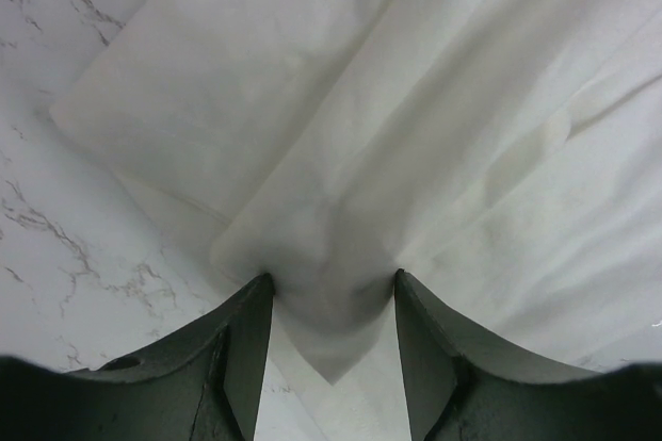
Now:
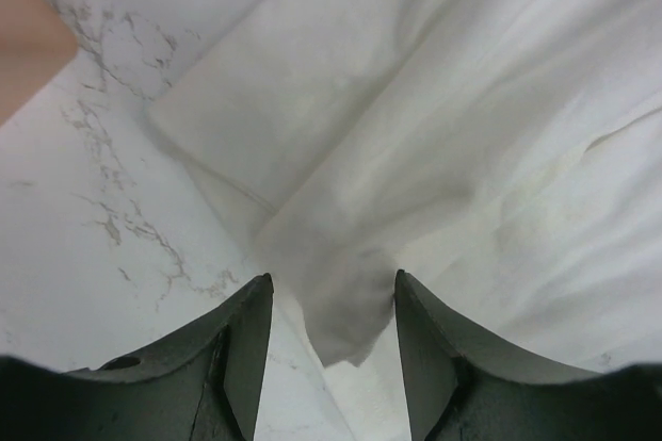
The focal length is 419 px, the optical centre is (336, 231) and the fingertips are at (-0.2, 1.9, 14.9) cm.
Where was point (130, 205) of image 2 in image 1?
[7, 187]
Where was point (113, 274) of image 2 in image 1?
[0, 274]
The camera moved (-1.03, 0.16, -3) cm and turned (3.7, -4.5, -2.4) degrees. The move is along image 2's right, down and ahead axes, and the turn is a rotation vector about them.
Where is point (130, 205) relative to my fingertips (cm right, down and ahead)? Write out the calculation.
Match in image 1: (7, 187)
Lens distortion: small
With the camera's turn undone = (7, 187) rotated by (-3.7, 4.5, 2.4) degrees = (60, 204)
Disparity in x = 60 - 130 = -70 px
Pixels from centre = 60 - 336 = -276 px
Depth = (focal length * move right - pixels from centre * move ahead) / disparity = (419 * (-1.03) - (-276) * (-3)) / (-70) = (-431.57 - 828) / (-70) = -1259.57 / (-70) = 18.0 cm
Right of the camera = (x - centre x) * depth / focal length = (130 - 336) * 18.0 / 419 = -8.8 cm
Down from the camera = (y - centre y) * depth / focal length = (205 - 231) * 18.0 / 419 = -1.1 cm
From the fingertips = (right, down, depth) - fingertips = (-8.8, -1.1, 18.0) - (-0.2, 1.9, 14.9) = (-8.6, -3.0, 3.1) cm
Between the fingers? no
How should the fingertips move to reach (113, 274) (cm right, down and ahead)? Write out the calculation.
Match in image 1: (0, 274)
Lens distortion: small
With the camera's turn undone = (0, 274) rotated by (-3.7, 4.5, 2.4) degrees = (47, 286)
Disparity in x = 47 - 113 = -66 px
Pixels from centre = 47 - 336 = -289 px
Depth = (focal length * move right - pixels from centre * move ahead) / disparity = (419 * (-1.03) - (-289) * (-3)) / (-66) = (-431.57 - 867) / (-66) = -1298.57 / (-66) = 19.7 cm
Right of the camera = (x - centre x) * depth / focal length = (113 - 336) * 19.7 / 419 = -10.5 cm
Down from the camera = (y - centre y) * depth / focal length = (274 - 231) * 19.7 / 419 = 2.0 cm
From the fingertips = (right, down, depth) - fingertips = (-10.5, 2.0, 19.7) - (-0.2, 1.9, 14.9) = (-10.3, 0.1, 4.8) cm
Between the fingers? no
